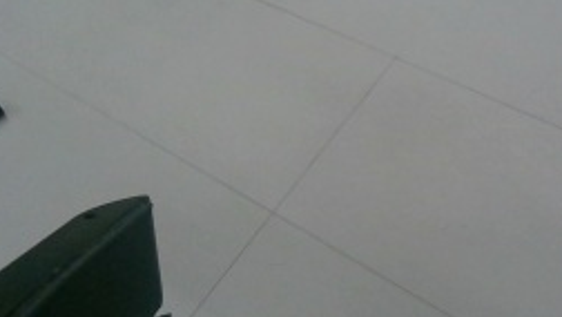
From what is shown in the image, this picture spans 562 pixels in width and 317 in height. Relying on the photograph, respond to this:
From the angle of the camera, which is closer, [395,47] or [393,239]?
[393,239]

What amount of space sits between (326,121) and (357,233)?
0.174ft

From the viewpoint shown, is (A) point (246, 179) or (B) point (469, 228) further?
(A) point (246, 179)

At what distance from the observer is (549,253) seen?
0.160 metres

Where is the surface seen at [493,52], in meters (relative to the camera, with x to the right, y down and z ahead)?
(0.098, -0.049, 0.215)

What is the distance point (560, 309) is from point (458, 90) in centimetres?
10.0

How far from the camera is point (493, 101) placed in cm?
19.9

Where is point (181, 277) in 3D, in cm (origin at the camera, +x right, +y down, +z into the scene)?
(-3.5, 4.3, 17.7)

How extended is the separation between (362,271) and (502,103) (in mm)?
97

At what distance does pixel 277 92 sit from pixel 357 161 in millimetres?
51

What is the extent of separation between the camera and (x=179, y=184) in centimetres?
20.0

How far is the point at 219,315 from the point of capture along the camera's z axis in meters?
0.167

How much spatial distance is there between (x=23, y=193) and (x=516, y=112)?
0.204 metres

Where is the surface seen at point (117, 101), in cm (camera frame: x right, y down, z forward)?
(-7.1, -2.5, 22.9)

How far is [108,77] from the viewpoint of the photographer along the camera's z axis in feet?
0.782

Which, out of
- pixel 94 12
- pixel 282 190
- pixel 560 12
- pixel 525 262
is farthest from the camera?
pixel 94 12

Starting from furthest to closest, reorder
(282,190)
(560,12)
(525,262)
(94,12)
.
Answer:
(94,12)
(560,12)
(282,190)
(525,262)

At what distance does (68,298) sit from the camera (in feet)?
0.222

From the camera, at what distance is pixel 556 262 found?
0.519ft

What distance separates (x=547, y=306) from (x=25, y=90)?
0.779ft

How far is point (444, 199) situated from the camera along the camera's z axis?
0.584ft

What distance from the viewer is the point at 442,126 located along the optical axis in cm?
19.6

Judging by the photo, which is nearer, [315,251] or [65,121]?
[315,251]
